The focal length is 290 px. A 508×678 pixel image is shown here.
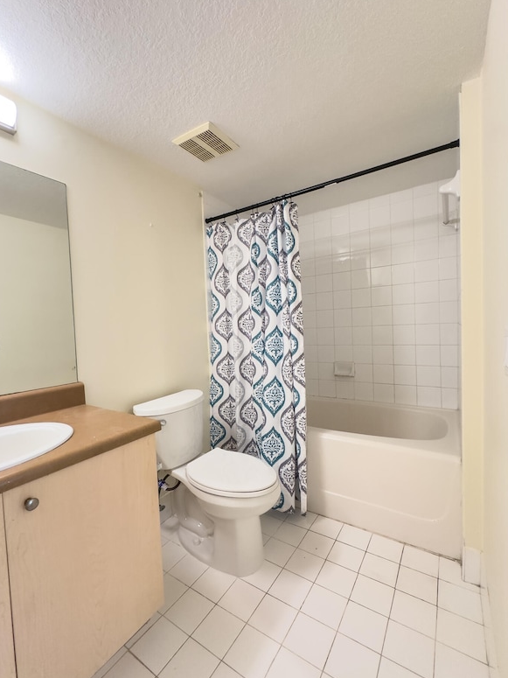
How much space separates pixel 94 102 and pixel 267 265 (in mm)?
1061

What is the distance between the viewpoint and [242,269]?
6.00 feet

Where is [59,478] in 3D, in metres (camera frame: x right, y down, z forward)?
(-0.53, 0.38, 0.78)

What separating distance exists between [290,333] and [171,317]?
0.74m

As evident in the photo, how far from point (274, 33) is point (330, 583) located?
2.12 metres

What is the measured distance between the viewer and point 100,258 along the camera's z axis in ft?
4.69

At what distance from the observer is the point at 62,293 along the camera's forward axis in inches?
50.8

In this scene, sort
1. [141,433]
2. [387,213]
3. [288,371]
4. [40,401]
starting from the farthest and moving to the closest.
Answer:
1. [387,213]
2. [288,371]
3. [40,401]
4. [141,433]

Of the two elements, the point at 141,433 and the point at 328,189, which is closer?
the point at 141,433

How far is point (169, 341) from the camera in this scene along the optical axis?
1780mm

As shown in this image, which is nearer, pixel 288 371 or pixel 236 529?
pixel 236 529

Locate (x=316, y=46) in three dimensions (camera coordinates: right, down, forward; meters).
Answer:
(0.22, -1.02, 1.03)

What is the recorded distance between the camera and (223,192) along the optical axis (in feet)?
6.94

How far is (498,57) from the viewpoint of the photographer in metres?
0.82

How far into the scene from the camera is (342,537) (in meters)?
1.56

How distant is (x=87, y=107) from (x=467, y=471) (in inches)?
89.6

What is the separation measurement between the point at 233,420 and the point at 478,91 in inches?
79.7

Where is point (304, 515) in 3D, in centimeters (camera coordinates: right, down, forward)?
(30, 105, 174)

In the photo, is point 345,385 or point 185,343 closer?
point 185,343

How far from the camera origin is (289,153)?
1672 mm

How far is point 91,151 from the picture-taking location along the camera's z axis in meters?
1.41

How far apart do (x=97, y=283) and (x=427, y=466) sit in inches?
72.5

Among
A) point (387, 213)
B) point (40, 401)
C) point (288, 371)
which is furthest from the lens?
point (387, 213)
